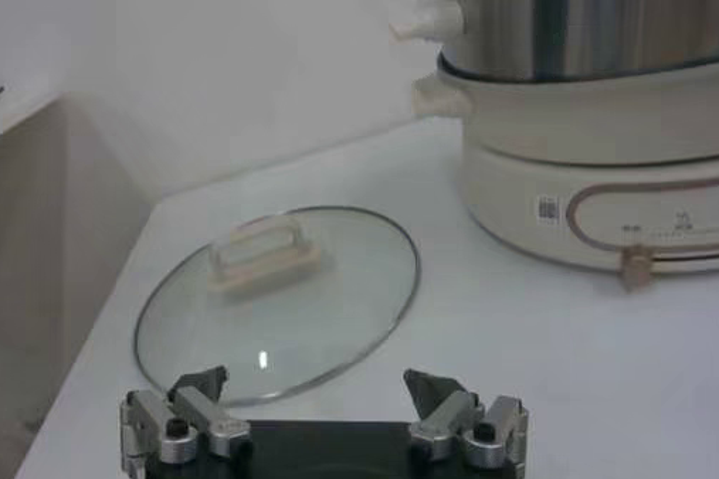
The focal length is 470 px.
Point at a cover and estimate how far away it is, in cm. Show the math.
Location: (277, 301)
Edges: (141, 373), (410, 239)
Apparent span = √((410 − 141)² + (373 − 239)²) = 301 px
Actual span ≈ 27.3 cm
Distance from the camera = focal length × actual span / apparent span = 470 × 27.3 / 301 = 42.6 cm
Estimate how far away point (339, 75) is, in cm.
65.2
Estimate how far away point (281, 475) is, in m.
0.136
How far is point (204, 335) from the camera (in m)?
0.415
